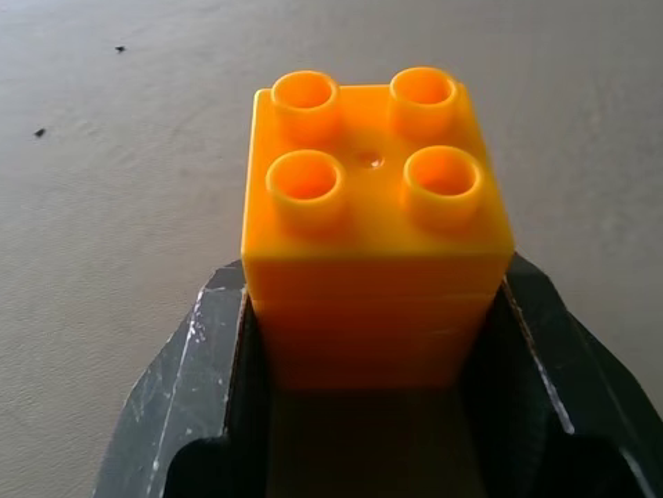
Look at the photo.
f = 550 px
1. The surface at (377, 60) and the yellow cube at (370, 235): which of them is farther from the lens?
The surface at (377, 60).
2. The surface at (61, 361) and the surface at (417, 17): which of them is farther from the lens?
The surface at (417, 17).
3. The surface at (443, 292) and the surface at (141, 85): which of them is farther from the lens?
The surface at (141, 85).
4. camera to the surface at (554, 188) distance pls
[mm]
About 117 millimetres.
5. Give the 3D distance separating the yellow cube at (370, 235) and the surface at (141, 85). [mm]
About 114 millimetres.
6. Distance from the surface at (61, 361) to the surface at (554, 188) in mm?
About 104 millimetres.
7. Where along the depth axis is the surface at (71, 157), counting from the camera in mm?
About 135 millimetres.
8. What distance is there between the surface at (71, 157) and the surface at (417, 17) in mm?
About 108 millimetres.
